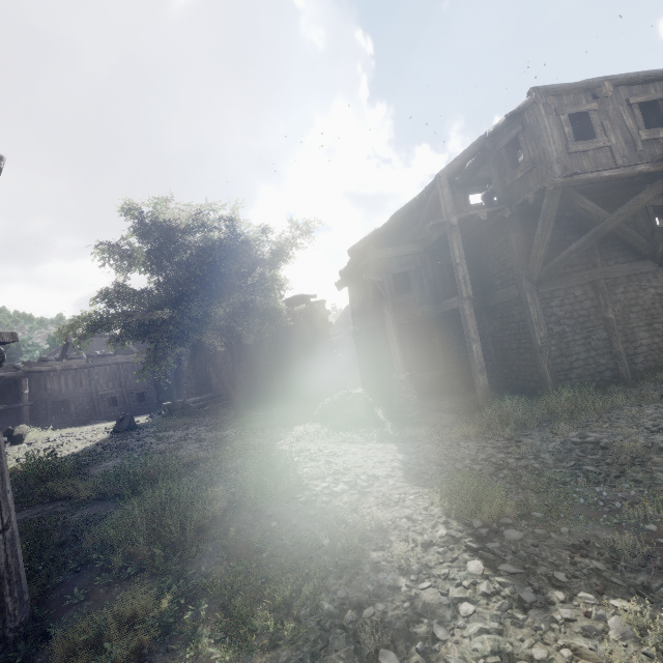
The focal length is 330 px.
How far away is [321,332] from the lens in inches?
947

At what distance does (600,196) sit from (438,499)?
12.5 meters

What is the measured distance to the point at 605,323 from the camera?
1152 centimetres

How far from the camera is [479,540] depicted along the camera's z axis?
14.9 ft

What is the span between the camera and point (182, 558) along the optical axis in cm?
471

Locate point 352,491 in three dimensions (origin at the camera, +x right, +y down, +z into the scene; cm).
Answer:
(40, 300, 621)

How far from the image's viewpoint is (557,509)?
198 inches

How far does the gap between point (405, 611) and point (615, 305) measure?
42.2 ft

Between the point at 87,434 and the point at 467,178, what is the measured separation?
22179 mm

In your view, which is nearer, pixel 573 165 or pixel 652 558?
pixel 652 558

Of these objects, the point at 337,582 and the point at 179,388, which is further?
the point at 179,388

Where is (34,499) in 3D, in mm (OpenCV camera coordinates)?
(-6729, 3817, 7516)

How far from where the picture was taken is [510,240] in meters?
11.8

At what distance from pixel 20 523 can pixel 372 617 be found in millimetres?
7104

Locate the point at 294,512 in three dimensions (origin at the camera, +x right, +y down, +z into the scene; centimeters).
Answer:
(-62, 307, 563)

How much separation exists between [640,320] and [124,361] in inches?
1456

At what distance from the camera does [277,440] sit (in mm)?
10438

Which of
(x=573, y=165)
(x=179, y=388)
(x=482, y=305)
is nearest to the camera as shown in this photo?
(x=573, y=165)

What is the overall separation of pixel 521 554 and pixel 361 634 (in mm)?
2154

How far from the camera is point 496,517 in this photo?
492 centimetres

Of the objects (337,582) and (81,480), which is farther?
(81,480)

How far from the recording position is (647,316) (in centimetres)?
1167

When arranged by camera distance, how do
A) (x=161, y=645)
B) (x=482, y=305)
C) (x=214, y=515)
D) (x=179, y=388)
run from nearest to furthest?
(x=161, y=645), (x=214, y=515), (x=482, y=305), (x=179, y=388)
